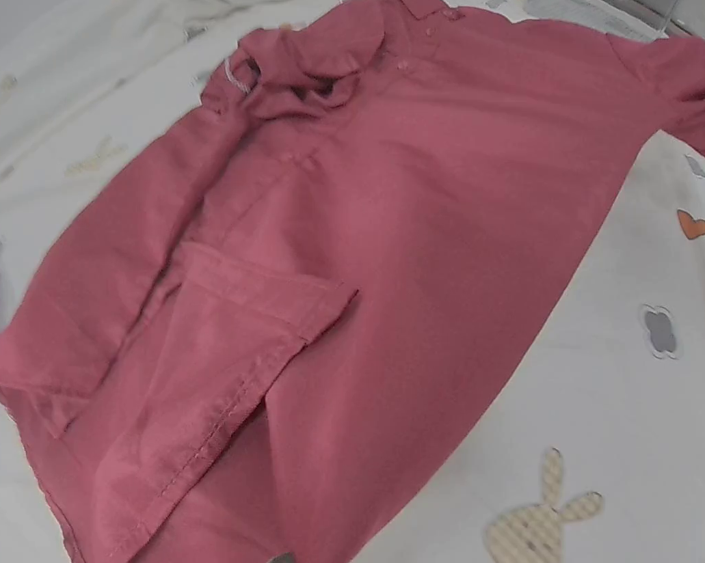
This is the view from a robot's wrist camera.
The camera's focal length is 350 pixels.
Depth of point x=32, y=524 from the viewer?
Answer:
0.147 m
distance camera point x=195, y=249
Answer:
0.228 m
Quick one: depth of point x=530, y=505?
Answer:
0.173 m
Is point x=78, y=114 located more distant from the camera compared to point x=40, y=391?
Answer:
yes
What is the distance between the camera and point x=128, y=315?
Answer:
0.205 m
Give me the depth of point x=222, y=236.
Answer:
0.237 m
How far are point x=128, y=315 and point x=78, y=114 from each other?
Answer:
0.408 m
